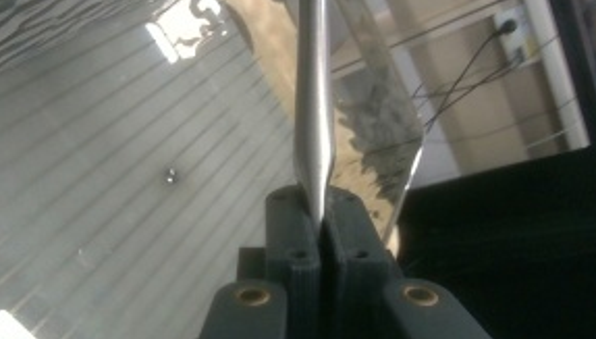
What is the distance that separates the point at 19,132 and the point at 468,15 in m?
1.33

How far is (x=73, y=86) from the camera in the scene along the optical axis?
0.610 feet

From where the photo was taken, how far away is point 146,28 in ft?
0.73

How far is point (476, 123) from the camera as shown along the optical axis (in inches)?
54.91

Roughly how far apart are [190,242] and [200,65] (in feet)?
0.33

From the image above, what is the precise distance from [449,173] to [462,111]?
0.21m

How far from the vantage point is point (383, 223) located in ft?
0.76

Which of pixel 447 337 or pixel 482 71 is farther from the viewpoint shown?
pixel 482 71

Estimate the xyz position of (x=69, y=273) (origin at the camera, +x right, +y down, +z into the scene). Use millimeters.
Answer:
(-88, 40, 167)

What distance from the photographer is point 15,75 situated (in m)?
0.17

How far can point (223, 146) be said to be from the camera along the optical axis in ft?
0.82

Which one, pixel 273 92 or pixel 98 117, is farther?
pixel 273 92

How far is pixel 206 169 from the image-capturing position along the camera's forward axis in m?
0.24

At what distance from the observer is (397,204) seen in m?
0.24

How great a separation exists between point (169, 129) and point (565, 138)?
4.405 ft

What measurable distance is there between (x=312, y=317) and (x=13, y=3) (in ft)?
0.33

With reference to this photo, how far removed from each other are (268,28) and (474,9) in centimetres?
115.9

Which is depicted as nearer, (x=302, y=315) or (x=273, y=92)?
(x=302, y=315)

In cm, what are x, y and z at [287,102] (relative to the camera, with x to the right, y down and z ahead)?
(-0.7, -4.4, 30.5)

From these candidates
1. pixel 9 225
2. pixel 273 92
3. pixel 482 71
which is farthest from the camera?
pixel 482 71

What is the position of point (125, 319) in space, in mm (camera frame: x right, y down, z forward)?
(-72, 62, 180)

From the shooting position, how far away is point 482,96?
1.35 meters

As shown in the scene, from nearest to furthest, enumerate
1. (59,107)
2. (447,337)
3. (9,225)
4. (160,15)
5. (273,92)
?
(447,337), (9,225), (59,107), (160,15), (273,92)
